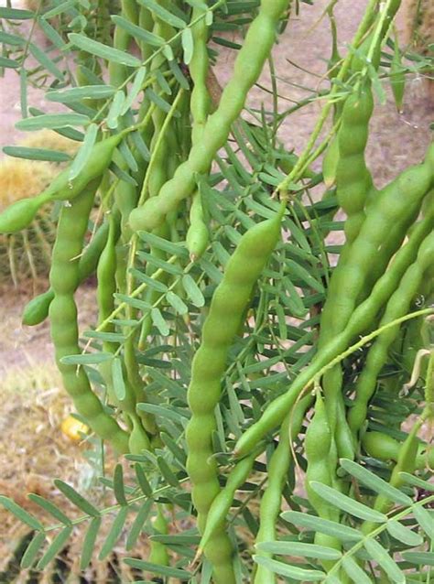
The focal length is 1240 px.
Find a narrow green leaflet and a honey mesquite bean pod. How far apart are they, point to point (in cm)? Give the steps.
Narrow green leaflet: pixel (298, 549), depth ~ 53.8 cm
Honey mesquite bean pod: pixel (70, 318), depth ~ 64.3 cm
Gap across the image ~ 14.9 cm
Depth gap = 64.3 - 53.8 = 10.5 cm
Distance = sqrt(gap across the image**2 + depth gap**2) = sqrt(14.9**2 + 10.5**2) = 18.2 cm
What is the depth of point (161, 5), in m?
0.576
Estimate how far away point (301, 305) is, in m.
0.615
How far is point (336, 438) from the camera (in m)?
0.580
